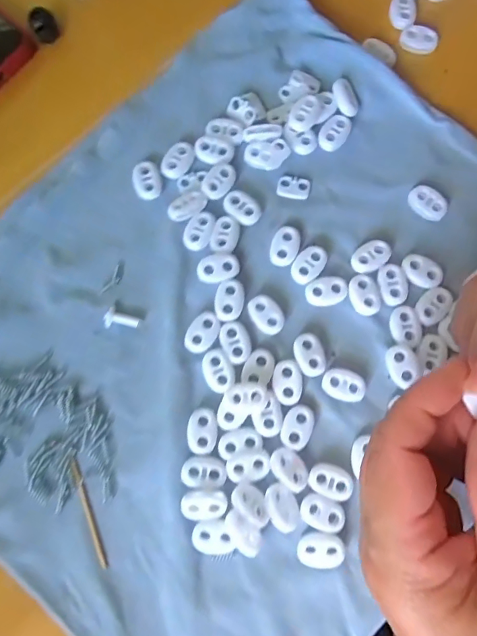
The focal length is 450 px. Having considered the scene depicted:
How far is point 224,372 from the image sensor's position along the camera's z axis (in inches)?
9.18

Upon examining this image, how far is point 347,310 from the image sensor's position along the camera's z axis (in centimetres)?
24.2

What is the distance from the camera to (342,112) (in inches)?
10.22

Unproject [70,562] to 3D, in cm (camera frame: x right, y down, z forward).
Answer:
(-8.2, 12.0, 22.0)

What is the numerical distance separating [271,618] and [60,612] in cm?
10.1

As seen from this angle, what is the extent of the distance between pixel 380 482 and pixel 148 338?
139 mm

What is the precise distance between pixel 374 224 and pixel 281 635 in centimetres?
21.5

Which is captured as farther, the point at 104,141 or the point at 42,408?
the point at 104,141

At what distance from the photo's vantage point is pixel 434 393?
0.157 m

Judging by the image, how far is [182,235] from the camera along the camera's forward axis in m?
0.251

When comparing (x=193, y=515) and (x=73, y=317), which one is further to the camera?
(x=73, y=317)

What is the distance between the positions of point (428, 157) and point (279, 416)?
0.171 meters

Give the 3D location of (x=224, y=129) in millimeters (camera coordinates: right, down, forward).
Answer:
(-8, -109, 260)

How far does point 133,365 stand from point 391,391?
0.446 feet

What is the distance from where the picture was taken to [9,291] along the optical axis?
0.805ft

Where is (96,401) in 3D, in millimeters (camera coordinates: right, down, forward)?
(-75, 44, 236)

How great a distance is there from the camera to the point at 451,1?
27.5 cm

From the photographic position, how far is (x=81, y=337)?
0.243m

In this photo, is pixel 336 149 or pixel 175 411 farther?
pixel 336 149

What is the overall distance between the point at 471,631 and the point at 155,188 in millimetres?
236

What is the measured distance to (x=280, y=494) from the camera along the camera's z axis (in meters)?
0.223
